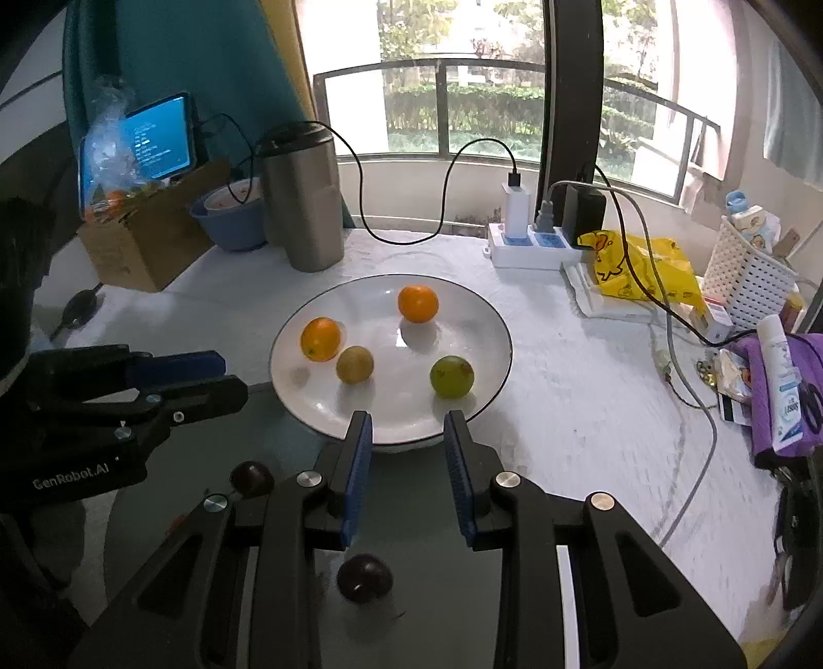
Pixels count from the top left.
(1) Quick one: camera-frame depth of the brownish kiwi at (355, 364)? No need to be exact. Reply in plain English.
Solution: The brownish kiwi at (355, 364) lies at roughly 22 centimetres from the camera.
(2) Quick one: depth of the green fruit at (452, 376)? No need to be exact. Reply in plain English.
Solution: The green fruit at (452, 376) lies at roughly 20 centimetres from the camera.
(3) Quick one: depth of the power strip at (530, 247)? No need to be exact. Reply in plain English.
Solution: The power strip at (530, 247) lies at roughly 33 centimetres from the camera.
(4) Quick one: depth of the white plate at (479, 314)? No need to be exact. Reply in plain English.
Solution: The white plate at (479, 314) lies at roughly 25 centimetres from the camera.
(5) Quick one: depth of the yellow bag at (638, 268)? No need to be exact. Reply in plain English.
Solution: The yellow bag at (638, 268) lies at roughly 23 centimetres from the camera.
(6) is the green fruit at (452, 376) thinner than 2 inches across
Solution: yes
